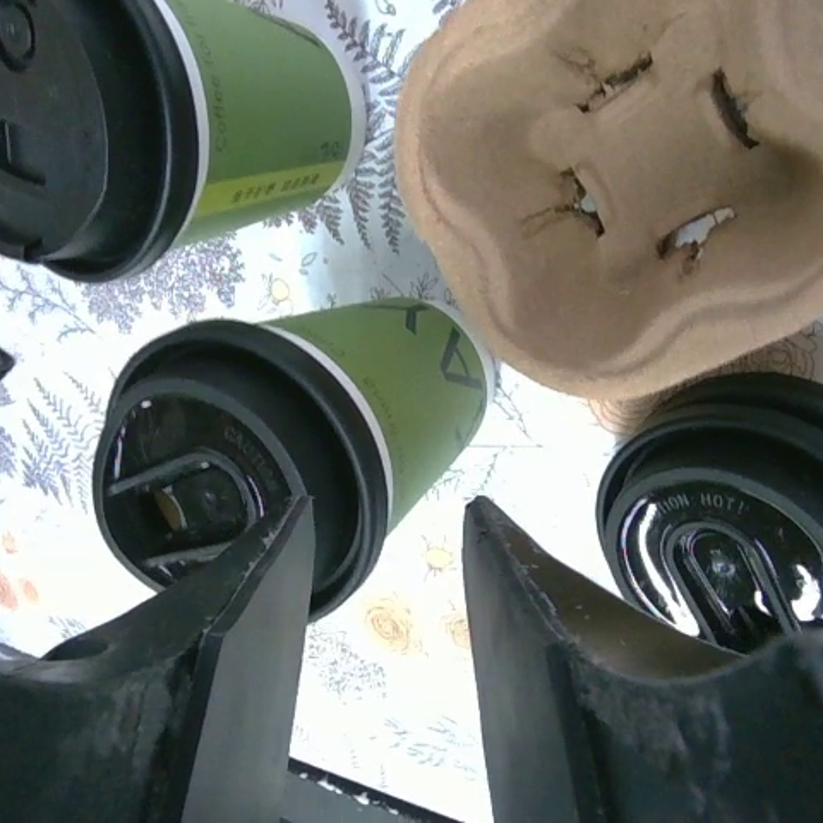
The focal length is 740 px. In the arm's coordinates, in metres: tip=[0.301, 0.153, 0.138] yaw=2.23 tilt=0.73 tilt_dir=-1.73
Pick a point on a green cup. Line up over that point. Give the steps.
Green cup: pixel (153, 120)
Going straight down, the gripper lands at: (595, 352)
Offset right in the image ≈ -0.085 m
Offset up in the image ≈ 0.075 m
Image right, in the arm's axes = (cos(yaw), sin(yaw)) = (cos(2.23), sin(2.23)) = (-0.612, 0.790)
Image up, in the arm's axes = (-sin(yaw), cos(yaw)) = (-0.790, -0.612)
Move = offset right * image right + offset up * image up = -0.085 * (-0.612, 0.790) + 0.075 * (-0.790, -0.612) = (-0.007, -0.113) m
New position = tip + move = (0.301, 0.153) + (-0.007, -0.113) = (0.294, 0.040) m
Distance to move = sqrt((-0.007)^2 + (-0.113)^2) = 0.113 m
Lined up before the move (within 0.02 m)? 0.113 >= 0.02, so no
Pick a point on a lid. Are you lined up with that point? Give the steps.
Lid: pixel (66, 107)
Going straight down, the gripper lands at: (595, 352)
Offset right in the image ≈ -0.098 m
Offset up in the image ≈ 0.079 m
Image right, in the arm's axes = (cos(yaw), sin(yaw)) = (cos(2.23), sin(2.23)) = (-0.612, 0.790)
Image up, in the arm's axes = (-sin(yaw), cos(yaw)) = (-0.790, -0.612)
Move = offset right * image right + offset up * image up = -0.098 * (-0.612, 0.790) + 0.079 * (-0.790, -0.612) = (-0.002, -0.126) m
New position = tip + move = (0.301, 0.153) + (-0.002, -0.126) = (0.299, 0.027) m
Distance to move = sqrt((-0.002)^2 + (-0.126)^2) = 0.126 m
Lined up (within 0.02 m)? 0.126 >= 0.02, so no
